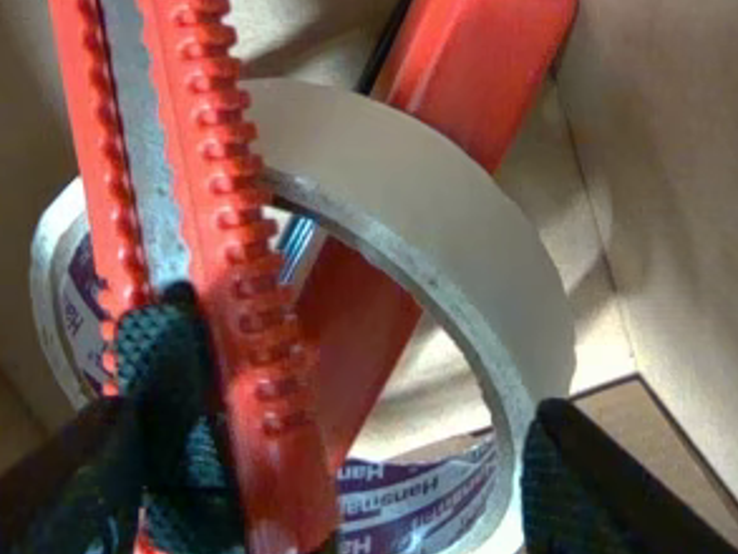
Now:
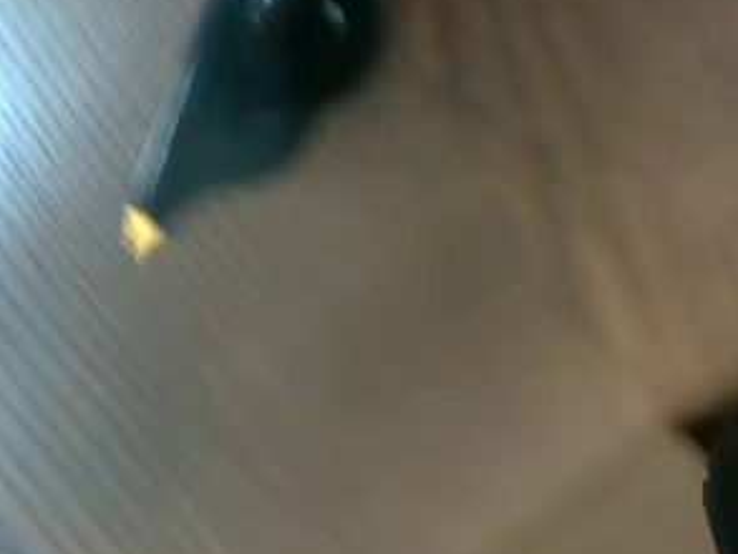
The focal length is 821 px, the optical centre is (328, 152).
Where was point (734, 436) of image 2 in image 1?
on the gripper
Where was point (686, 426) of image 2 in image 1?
out of view
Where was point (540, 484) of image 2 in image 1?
out of view
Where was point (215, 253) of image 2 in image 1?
out of view
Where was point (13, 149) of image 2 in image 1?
out of view
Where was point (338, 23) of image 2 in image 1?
out of view
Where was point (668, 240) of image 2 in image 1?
out of view
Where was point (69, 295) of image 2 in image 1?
out of view
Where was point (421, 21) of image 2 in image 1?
out of view
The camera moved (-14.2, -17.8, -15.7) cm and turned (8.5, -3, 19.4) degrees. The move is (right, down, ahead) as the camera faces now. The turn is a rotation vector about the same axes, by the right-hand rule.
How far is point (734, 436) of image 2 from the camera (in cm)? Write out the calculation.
Same point in image 1: it moves with the camera, so can't triangulate
Estimated depth ≈ 9.2 cm
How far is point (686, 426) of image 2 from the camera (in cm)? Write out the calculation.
Same point in image 1: out of view, so can't triangulate
Estimated depth ≈ 29.1 cm
